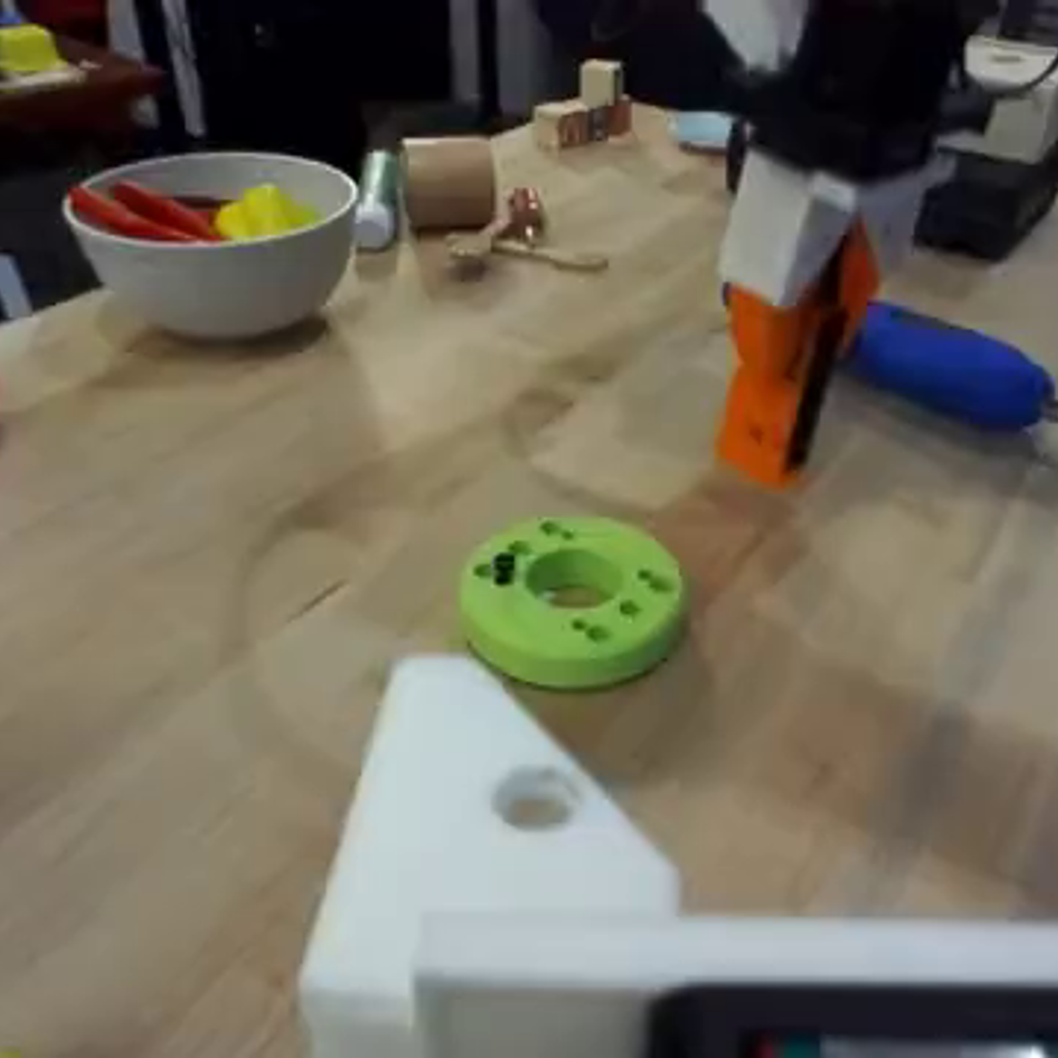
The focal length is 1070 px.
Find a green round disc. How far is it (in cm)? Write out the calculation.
Position in the image: (571, 586)
Endpoints: (459, 602), (683, 602)
Size in the image = 683 - 459 = 224 px
Physical size ≈ 8.5 cm
Distance = focal length · physical size / size in the image = 1070 · 8.5 / 224 = 40.6 cm
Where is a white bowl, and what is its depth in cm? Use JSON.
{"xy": [213, 289], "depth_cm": 55.6}
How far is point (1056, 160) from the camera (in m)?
0.82
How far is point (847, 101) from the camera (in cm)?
36.5
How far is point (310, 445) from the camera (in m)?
0.53
